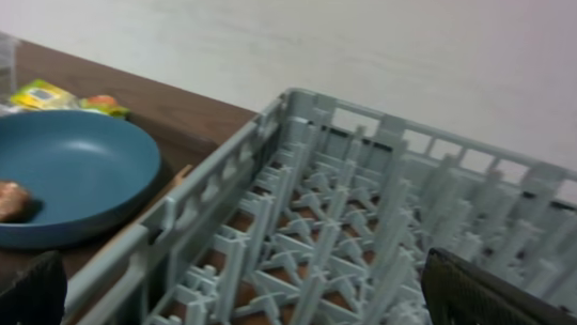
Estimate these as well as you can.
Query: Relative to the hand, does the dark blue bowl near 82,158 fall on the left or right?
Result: left
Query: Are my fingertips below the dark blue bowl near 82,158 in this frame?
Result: yes
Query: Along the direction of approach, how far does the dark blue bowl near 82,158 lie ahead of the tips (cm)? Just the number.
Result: 29.5
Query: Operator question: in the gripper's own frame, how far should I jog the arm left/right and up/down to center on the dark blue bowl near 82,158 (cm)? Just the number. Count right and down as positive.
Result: (-19.5, 10.4)
